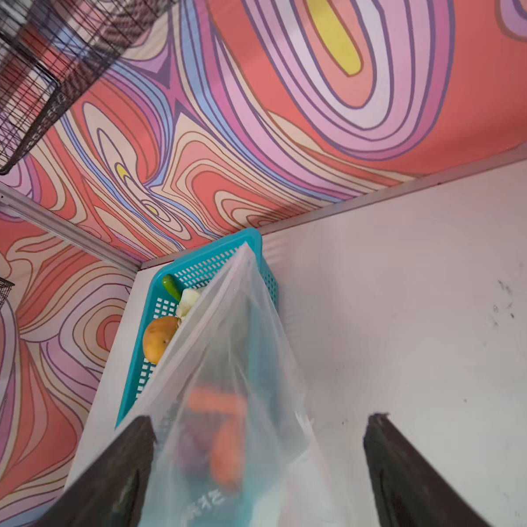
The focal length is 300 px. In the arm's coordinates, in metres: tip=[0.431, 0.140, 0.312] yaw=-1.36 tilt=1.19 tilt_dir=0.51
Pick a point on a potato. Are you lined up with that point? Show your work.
Potato: at (159, 337)
Spot straight below the gripper: (436, 466)
Offset right in the picture ≈ -0.325 m
Offset up in the picture ≈ 0.170 m
Picture right, in the arm's axes = (cos(yaw), sin(yaw)) = (cos(-1.36), sin(-1.36)) = (0.209, -0.978)
Picture up, in the arm's axes = (-sin(yaw), cos(yaw)) = (0.978, 0.209)
Move = offset right × picture right + offset up × picture up = -0.325 × (0.209, -0.978) + 0.170 × (0.978, 0.209) = (0.098, 0.353) m
Target = tip + move = (0.431, 0.140) + (0.098, 0.353) = (0.529, 0.493) m
Distance to move = √(0.098² + 0.353²) = 0.366 m
Lined up (within 0.02 m)? 0.366 ≥ 0.02, so no
